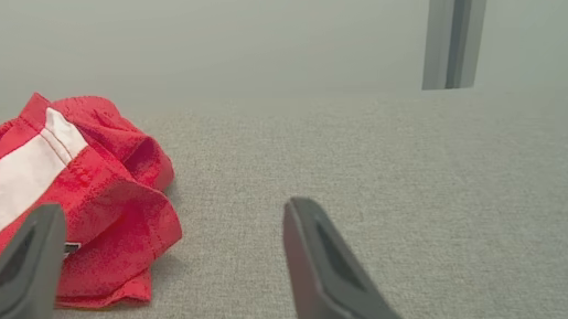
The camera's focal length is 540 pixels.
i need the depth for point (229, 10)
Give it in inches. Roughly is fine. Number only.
29
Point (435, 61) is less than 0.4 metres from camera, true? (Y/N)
N
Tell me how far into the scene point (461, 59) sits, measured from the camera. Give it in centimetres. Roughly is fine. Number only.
77
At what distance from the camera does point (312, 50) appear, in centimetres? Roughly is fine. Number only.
76
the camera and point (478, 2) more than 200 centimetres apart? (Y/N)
N
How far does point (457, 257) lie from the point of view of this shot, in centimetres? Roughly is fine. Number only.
28
